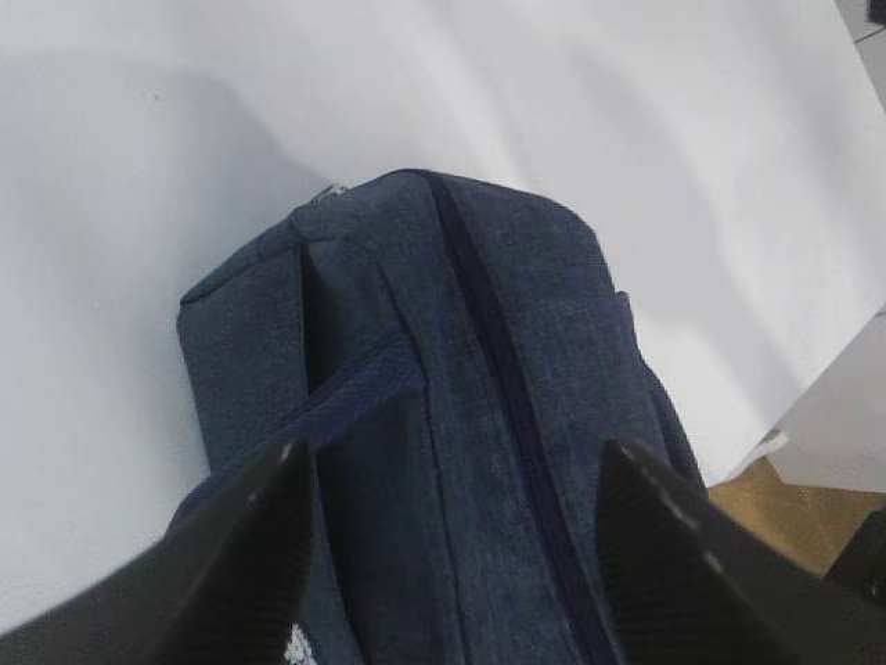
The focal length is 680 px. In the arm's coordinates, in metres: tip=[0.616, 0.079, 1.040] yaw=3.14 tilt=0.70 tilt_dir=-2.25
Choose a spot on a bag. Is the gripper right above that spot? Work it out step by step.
Bag: at (554, 347)
Spot straight below the gripper: (217, 452)
Error right in the picture ≈ 0.071 m
Error up in the picture ≈ 0.039 m
Picture right, in the arm's axes = (cos(yaw), sin(yaw)) = (cos(3.14), sin(3.14)) = (-1.000, 0.002)
Picture up, in the arm's axes = (-sin(yaw), cos(yaw)) = (-0.002, -1.000)
Move = error right · picture right + error up · picture up = 0.071 · (-1.000, 0.002) + 0.039 · (-0.002, -1.000) = (-0.071, -0.039) m
New position = tip + move = (0.616, 0.079) + (-0.071, -0.039) = (0.545, 0.040) m
Length of the move = √((-0.071)² + (-0.039)²) = 0.081 m
Lined up (within 0.02 m)? 0.081 ≥ 0.02, so no
